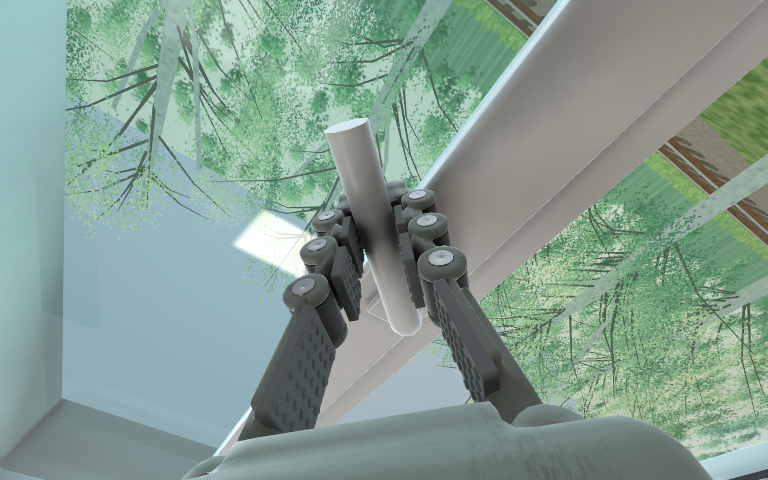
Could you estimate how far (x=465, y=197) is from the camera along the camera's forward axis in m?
0.171

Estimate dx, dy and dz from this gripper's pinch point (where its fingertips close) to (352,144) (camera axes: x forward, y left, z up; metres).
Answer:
(-0.038, 0.008, 0.025)

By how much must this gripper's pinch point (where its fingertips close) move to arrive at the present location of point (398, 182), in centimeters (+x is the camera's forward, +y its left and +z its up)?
(0.2, -1.0, 1.9)

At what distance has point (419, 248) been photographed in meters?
0.104

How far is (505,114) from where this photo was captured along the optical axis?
0.480 feet

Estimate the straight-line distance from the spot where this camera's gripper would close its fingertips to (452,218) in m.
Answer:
0.052

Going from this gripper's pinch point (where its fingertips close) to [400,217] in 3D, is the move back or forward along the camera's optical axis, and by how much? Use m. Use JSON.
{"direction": "back", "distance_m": 0.026}

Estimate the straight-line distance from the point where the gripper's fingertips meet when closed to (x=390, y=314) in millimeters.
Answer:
50

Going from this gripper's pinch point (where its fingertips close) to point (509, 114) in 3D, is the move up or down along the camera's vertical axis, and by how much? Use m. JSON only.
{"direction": "up", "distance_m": 0.050}

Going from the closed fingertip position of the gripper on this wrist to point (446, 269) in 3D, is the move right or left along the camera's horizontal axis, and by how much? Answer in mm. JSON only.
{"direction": "right", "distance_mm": 21}

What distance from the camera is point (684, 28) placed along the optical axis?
0.124 m

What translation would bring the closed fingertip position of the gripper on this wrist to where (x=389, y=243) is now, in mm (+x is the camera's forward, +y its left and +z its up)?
(-14, -6, -11)

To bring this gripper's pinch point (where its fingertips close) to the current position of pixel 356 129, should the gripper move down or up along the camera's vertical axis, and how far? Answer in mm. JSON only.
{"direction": "up", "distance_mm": 30}

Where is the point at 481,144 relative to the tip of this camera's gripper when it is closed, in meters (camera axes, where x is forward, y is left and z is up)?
(0.005, -0.052, 0.038)

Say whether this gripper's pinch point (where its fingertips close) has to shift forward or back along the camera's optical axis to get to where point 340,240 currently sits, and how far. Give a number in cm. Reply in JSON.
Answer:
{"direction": "back", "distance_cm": 2.8}

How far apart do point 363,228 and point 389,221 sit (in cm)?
1.2

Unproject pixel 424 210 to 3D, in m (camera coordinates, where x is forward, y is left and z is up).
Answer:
(0.130, -0.017, 0.012)

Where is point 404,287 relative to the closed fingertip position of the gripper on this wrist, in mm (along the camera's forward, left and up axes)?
(1, -13, -33)

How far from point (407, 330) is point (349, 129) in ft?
0.350

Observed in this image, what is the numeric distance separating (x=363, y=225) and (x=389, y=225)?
0.011 meters
